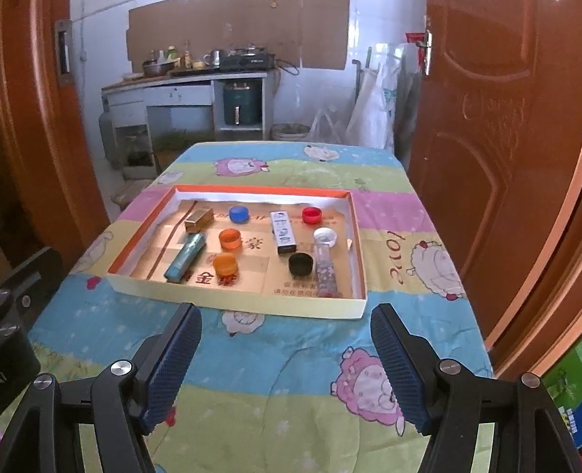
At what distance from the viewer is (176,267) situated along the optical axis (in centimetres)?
34.1

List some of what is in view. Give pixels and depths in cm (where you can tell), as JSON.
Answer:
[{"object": "shallow cardboard tray", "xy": [246, 303], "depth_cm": 29.9}, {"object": "clear bottle", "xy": [325, 268]}, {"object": "teal tube", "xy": [185, 256], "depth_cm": 35.8}, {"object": "black cap", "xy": [300, 263], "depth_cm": 35.3}]

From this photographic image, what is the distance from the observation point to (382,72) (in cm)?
130.3

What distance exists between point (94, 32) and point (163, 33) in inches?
30.61

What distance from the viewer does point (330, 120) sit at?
1.432m

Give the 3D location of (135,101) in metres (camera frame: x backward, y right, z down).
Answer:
(-1.666, -1.062, -0.913)

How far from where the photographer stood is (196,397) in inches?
8.96

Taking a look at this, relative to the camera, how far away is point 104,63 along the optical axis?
6.278 ft

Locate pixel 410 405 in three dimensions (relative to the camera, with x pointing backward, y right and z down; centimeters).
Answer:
(-7.2, 3.5, 5.0)

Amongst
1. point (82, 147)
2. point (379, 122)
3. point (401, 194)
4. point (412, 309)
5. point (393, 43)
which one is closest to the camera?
point (412, 309)

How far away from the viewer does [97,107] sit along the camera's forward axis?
214.0 centimetres

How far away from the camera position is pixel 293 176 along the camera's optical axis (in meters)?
0.581

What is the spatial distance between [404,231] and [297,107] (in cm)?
192.4

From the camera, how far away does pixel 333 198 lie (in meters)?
0.468

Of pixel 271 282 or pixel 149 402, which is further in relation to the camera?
pixel 271 282

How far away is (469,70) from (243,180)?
2.296ft

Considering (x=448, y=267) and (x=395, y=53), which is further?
(x=395, y=53)

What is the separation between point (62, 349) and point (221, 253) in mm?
235
